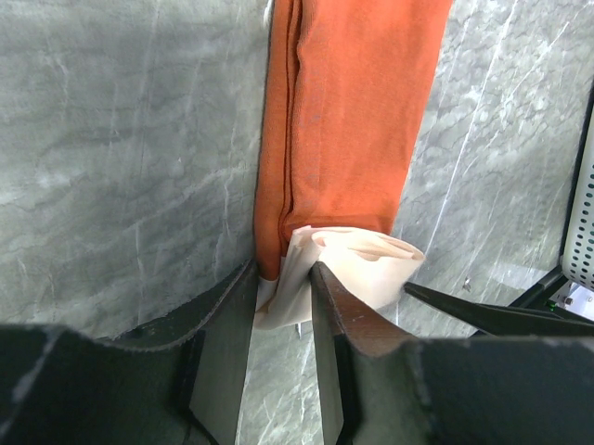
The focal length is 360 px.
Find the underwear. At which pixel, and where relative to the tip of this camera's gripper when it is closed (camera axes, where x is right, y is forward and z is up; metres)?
(353, 111), offset (0.030, 0.001, 0.065)

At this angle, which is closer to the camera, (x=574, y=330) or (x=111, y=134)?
(x=111, y=134)

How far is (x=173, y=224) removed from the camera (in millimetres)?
126

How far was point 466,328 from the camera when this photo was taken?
12.95 inches

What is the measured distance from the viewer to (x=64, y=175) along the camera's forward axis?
0.102m

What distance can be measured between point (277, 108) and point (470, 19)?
0.446 feet

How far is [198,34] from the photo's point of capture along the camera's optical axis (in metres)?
0.112

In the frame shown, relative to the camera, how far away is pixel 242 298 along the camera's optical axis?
11.1 centimetres

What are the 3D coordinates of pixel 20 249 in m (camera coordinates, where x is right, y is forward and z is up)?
(-0.077, 0.100, -0.007)

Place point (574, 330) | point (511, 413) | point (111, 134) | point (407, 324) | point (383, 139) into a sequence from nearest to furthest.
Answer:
point (511, 413), point (111, 134), point (574, 330), point (383, 139), point (407, 324)

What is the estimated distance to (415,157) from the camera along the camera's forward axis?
0.657 ft

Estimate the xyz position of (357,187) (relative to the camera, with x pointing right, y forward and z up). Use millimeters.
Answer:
(28, 164, 17)

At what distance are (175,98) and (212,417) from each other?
91mm

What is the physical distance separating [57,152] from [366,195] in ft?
0.398

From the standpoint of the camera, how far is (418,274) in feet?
0.794

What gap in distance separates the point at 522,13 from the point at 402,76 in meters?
0.131

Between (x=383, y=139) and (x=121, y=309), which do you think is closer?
(x=121, y=309)

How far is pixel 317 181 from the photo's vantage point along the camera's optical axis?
146 mm
